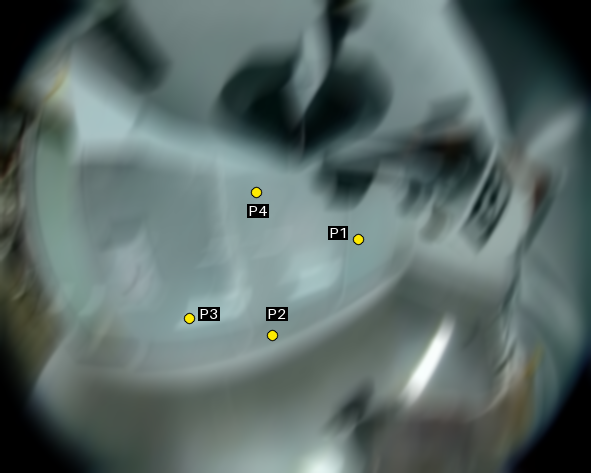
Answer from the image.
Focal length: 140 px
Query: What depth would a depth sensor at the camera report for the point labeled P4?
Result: ~894 mm
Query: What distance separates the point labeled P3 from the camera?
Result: ~790 mm
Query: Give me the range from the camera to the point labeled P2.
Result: ~1161 mm
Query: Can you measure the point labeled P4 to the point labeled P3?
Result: ~1054 mm
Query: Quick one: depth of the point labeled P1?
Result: ~1479 mm
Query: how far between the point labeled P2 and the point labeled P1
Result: ~1346 mm
